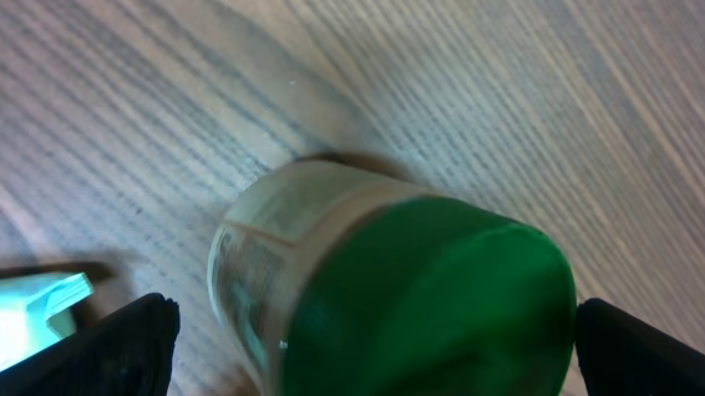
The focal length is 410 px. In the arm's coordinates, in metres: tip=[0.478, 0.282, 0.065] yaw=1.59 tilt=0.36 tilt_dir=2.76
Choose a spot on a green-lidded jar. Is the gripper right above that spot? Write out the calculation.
Green-lidded jar: at (391, 292)
Where the gripper would land: (383, 318)
Offset right in the picture ≈ -0.002 m
Offset up in the picture ≈ 0.015 m
Picture right, in the arm's axes = (cos(yaw), sin(yaw)) = (cos(1.59), sin(1.59)) = (-0.019, 1.000)
Picture up, in the arm's axes = (-sin(yaw), cos(yaw)) = (-1.000, -0.019)
Move = offset right * picture right + offset up * picture up = -0.002 * (-0.019, 1.000) + 0.015 * (-1.000, -0.019) = (-0.015, -0.002) m
Goal = tip + move = (0.478, 0.282) + (-0.015, -0.002) = (0.463, 0.280) m
Distance to move = sqrt((-0.015)^2 + (-0.002)^2) = 0.015 m
Lined up (within 0.02 m)? 0.015 < 0.02, so yes
